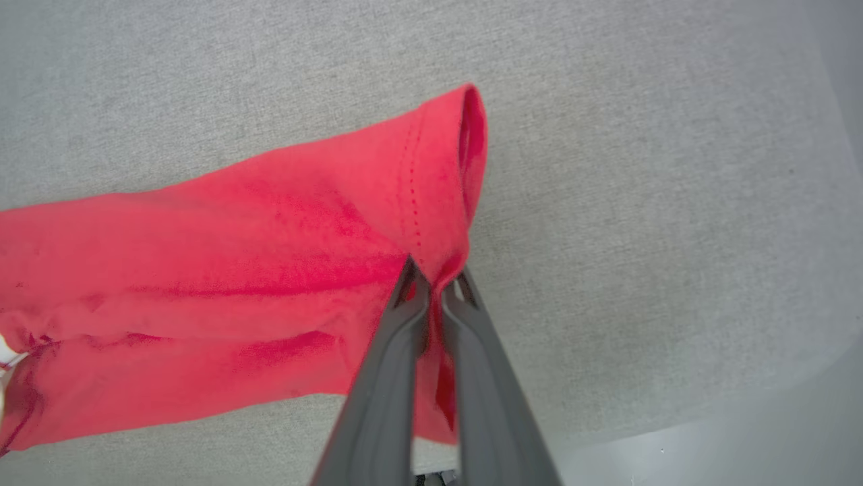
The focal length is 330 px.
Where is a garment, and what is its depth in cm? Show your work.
Position in the image: (196, 291)
Opposite edges: (213, 173), (275, 400)
Apparent size = √((275 − 213)² + (400 − 173)²) = 235 px
Actual size ≈ 13.6 cm
Depth = focal length × actual size / apparent size = 330 × 13.6 / 235 = 19.1 cm
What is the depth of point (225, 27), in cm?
20.0
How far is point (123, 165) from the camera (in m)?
0.199
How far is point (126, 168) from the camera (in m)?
0.199
